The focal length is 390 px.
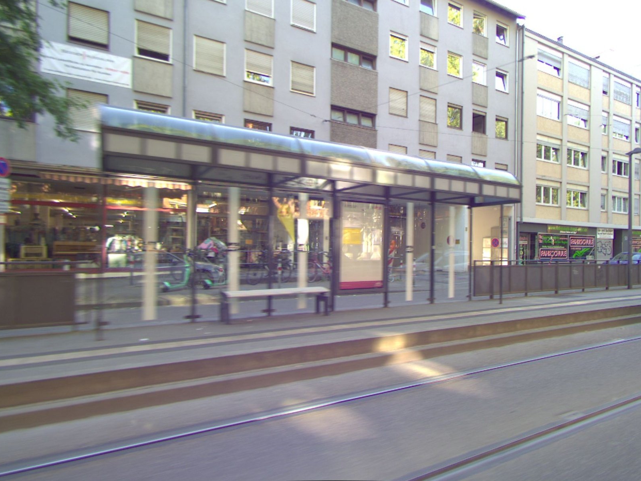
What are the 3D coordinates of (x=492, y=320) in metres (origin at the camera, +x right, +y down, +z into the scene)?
(2.83, 1.26, 6.35)

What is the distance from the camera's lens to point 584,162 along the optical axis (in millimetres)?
28128

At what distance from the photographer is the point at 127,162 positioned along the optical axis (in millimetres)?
6054

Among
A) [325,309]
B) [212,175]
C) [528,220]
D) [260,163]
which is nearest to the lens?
[260,163]

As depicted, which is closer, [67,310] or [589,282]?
[67,310]

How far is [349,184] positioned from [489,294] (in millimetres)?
4887

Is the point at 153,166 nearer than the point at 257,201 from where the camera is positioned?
Yes

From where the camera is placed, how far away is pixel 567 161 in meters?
27.1

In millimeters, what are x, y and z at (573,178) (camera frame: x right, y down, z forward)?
(17974, -4221, 27266)

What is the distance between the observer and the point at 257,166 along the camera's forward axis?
555cm

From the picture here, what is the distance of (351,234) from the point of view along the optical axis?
7887mm

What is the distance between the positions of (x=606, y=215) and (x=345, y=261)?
30.4 metres

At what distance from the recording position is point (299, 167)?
5850 mm

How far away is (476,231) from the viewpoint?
26358 millimetres

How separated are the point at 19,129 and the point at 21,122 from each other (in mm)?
2057

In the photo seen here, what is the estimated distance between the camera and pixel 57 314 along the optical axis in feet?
18.6

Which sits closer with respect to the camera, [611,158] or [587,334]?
[587,334]

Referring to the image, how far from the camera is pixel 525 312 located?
689 cm

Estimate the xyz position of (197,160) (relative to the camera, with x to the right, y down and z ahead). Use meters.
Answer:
(-1.57, -0.99, 5.16)

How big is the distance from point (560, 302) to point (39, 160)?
15471 mm

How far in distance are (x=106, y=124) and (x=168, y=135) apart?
67 cm

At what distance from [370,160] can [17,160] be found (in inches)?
424

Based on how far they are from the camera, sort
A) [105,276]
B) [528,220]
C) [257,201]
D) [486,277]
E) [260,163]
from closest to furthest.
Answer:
[260,163], [486,277], [105,276], [257,201], [528,220]
